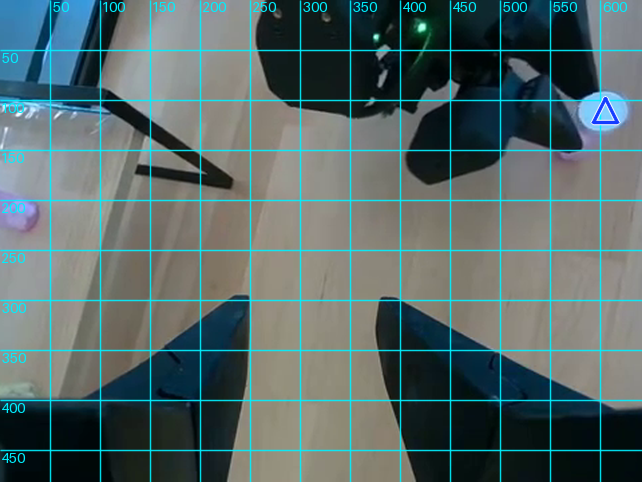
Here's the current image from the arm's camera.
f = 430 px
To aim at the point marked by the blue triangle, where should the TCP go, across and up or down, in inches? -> Right 7.7 in / up 1.7 in.
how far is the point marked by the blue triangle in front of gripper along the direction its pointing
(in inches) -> ~7.2 in.
